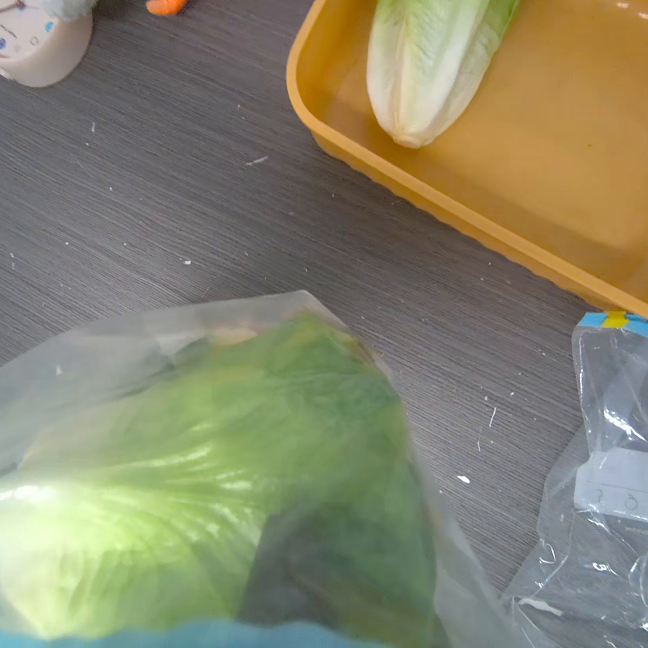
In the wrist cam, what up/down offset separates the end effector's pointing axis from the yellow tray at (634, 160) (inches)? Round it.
up 3
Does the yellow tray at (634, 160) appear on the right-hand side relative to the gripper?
yes
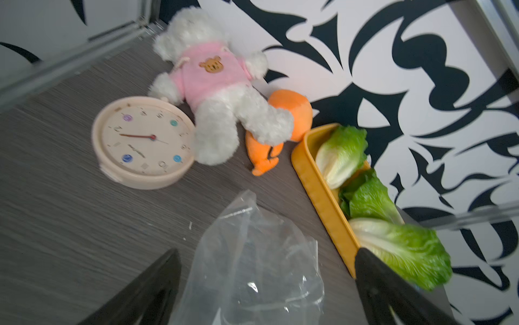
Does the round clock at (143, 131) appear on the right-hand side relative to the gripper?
no
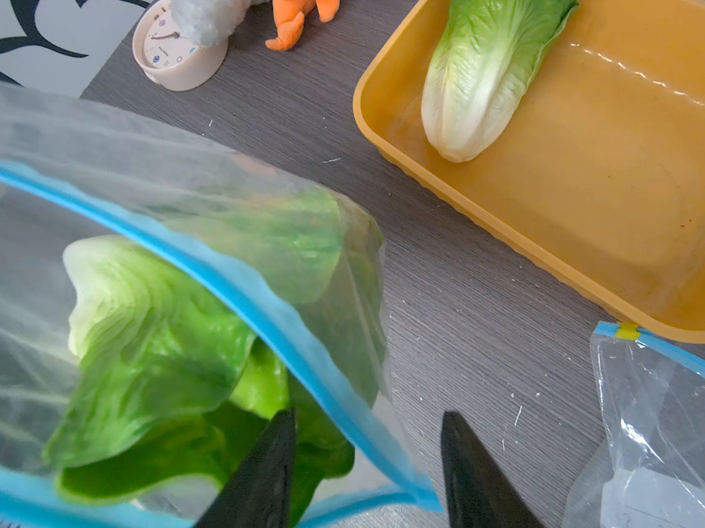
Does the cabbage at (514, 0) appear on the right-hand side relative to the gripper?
yes
